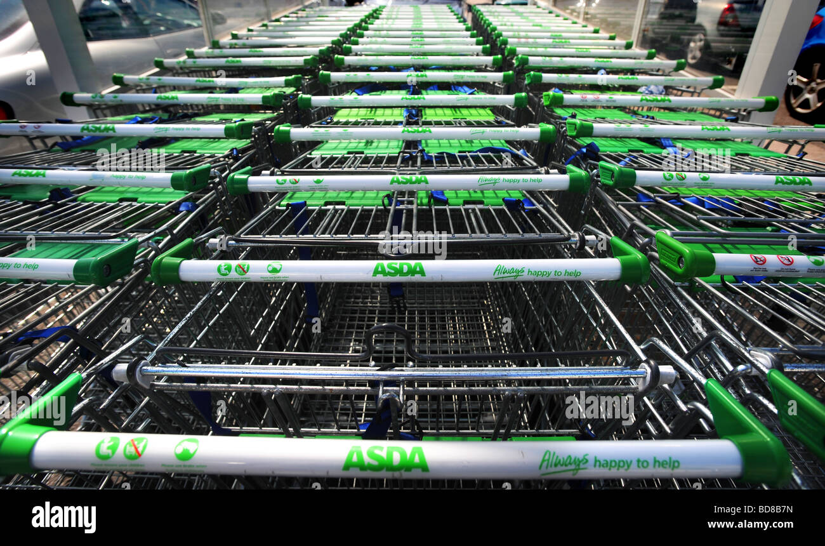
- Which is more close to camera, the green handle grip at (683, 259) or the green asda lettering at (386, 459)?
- the green asda lettering
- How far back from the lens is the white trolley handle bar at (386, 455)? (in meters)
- approx. 0.292 meters
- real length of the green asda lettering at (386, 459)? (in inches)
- approx. 2.1 inches
